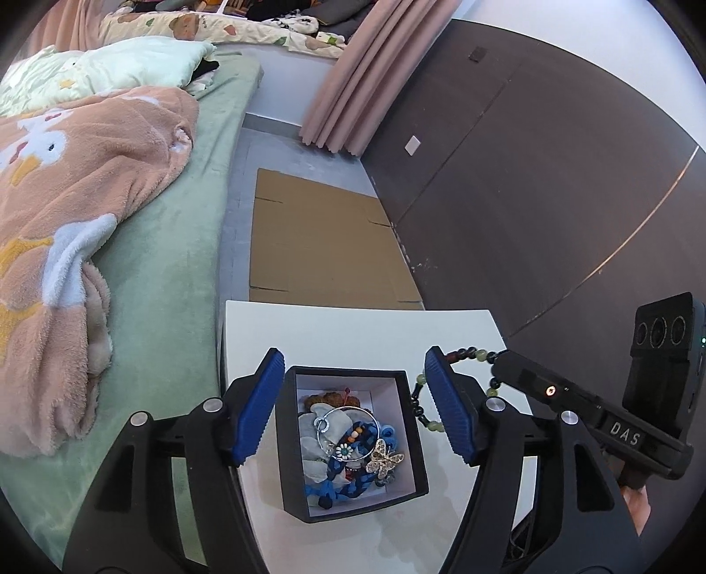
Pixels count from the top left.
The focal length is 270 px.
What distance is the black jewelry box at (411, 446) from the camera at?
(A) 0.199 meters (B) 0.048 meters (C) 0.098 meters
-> (A)
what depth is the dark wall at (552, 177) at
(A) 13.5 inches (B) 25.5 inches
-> (B)
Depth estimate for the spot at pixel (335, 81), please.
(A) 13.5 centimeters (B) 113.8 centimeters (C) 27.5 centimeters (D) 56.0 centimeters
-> (B)
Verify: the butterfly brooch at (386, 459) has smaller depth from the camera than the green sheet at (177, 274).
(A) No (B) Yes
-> (B)
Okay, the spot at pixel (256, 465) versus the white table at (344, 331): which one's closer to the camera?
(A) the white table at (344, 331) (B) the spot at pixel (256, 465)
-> (B)
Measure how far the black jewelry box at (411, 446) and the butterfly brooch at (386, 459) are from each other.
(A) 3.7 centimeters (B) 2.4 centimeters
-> (B)
